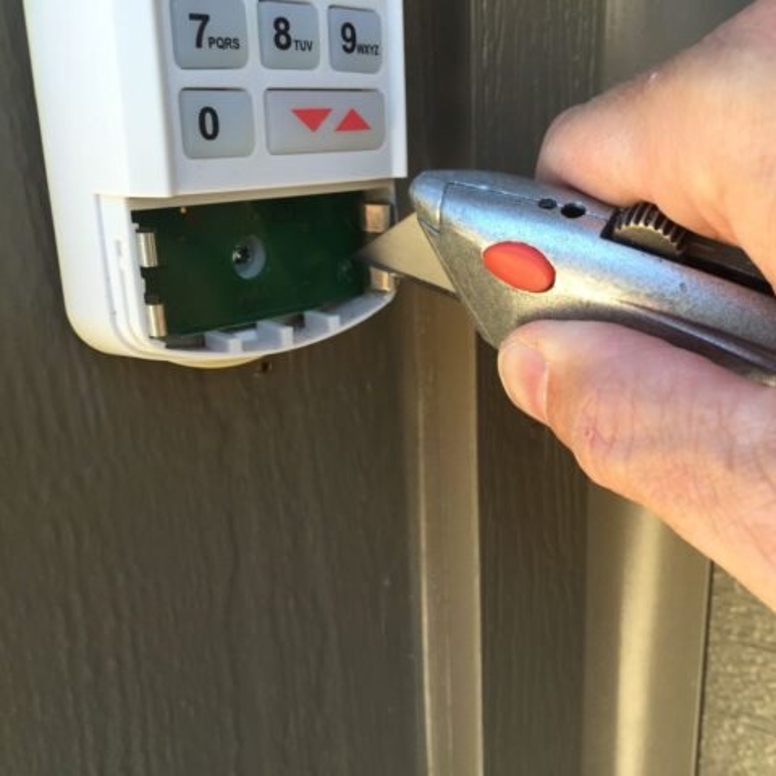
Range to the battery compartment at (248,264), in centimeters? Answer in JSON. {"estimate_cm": 32.4}
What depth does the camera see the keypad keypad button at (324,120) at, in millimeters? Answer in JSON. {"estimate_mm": 316}
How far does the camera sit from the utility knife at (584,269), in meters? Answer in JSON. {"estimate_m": 0.321}
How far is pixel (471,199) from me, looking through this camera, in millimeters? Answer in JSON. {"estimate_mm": 323}
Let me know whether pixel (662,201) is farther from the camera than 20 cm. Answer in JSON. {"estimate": true}
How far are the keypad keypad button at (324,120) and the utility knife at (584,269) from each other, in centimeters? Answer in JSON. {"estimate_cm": 6.2}
